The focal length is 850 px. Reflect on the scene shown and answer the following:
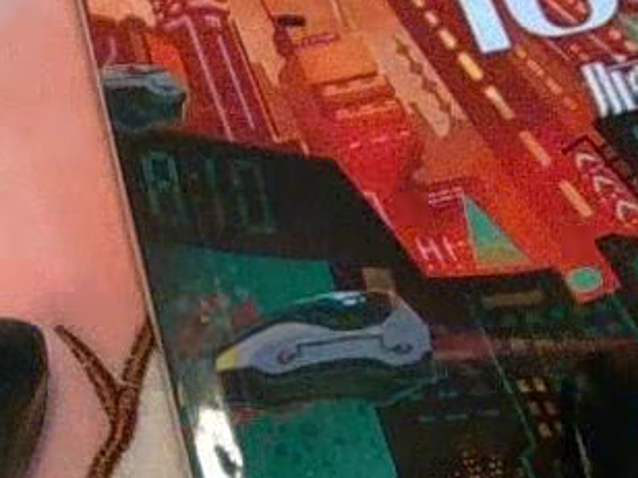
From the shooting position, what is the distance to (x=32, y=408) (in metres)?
0.10

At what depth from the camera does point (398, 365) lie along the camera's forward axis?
105 mm

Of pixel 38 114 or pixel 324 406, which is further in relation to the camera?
pixel 38 114

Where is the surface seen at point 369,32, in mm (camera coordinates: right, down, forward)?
(7, -31, 129)

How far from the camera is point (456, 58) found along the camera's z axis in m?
0.13

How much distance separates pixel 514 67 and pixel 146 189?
5.7 cm

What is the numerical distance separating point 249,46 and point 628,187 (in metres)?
0.06

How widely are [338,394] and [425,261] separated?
0.02 metres

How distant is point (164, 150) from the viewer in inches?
4.57

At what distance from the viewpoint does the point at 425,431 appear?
0.329 feet

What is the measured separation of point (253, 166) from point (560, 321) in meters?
0.04

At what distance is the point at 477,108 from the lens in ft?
0.41

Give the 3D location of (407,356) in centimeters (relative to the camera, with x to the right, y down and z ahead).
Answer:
(1.1, 1.5, 10.5)

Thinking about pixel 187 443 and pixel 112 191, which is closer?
pixel 187 443

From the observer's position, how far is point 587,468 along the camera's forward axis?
0.10 meters

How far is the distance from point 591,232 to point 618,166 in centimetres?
1.2

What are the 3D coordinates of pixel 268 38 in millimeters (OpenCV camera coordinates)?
(-8, -30, 127)

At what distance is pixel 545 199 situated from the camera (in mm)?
119

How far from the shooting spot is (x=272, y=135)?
119 mm

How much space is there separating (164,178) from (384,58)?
0.124 feet

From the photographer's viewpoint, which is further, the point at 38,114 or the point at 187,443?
the point at 38,114
